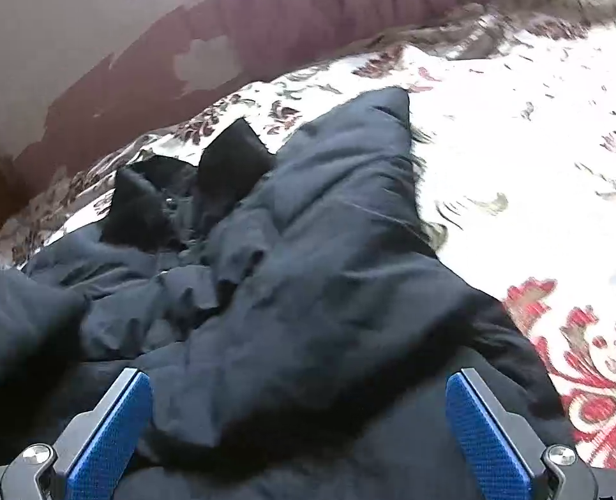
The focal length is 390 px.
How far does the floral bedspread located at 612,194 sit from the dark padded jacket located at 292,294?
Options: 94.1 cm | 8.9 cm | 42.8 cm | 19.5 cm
19.5 cm
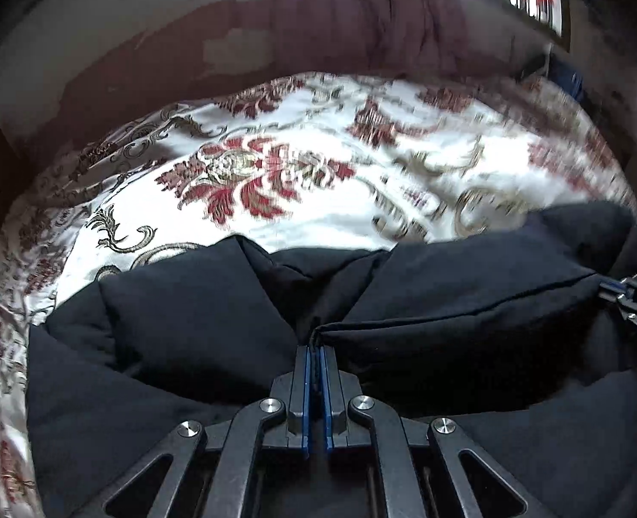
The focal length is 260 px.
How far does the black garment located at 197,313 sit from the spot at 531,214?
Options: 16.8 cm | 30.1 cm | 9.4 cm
30.1 cm
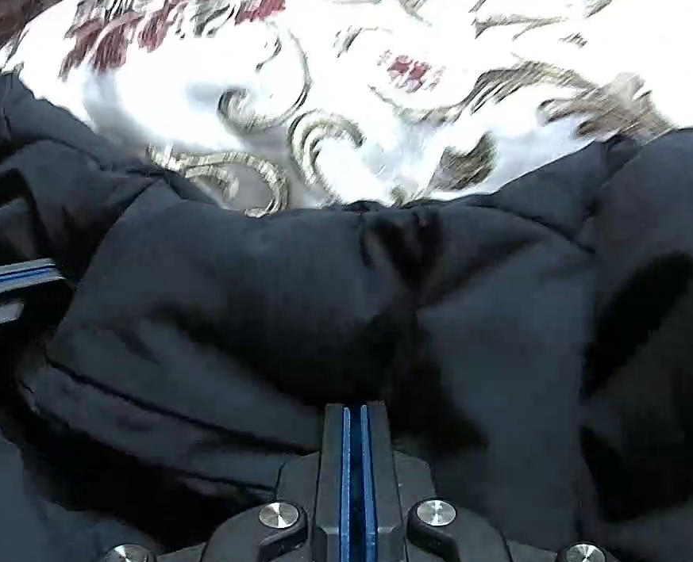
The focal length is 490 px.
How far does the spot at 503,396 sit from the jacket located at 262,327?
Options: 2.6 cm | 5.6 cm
5.6 cm
